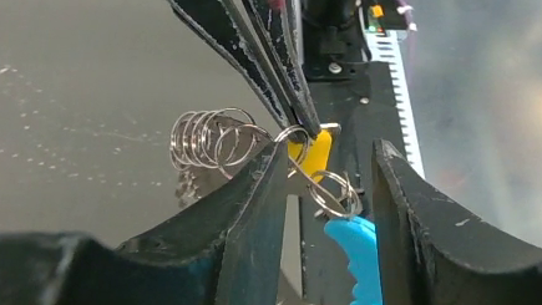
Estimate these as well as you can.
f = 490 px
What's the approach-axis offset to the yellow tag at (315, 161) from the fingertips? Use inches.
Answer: 0.8in
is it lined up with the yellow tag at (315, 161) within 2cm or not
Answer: No
